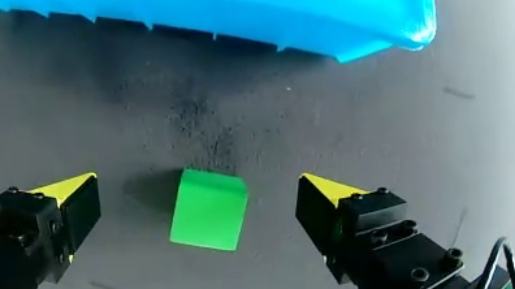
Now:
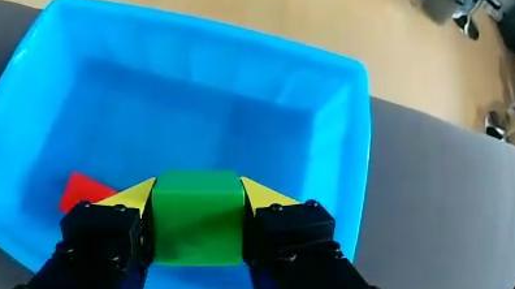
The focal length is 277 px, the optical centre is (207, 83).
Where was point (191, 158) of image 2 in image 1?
out of view
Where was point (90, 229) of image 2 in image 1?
on the gripper
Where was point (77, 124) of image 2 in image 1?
out of view
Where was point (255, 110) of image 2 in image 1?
out of view
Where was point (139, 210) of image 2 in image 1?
on the gripper
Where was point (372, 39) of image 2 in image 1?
out of view
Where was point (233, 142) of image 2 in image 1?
out of view
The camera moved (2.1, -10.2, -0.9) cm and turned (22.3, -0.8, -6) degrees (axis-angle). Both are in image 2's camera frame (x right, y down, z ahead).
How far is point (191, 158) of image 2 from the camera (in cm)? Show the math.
In image 1: out of view, so can't triangulate
Depth ≈ 19.6 cm
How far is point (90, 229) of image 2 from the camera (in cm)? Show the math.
In image 1: it moves with the camera, so can't triangulate
Depth ≈ 6.5 cm
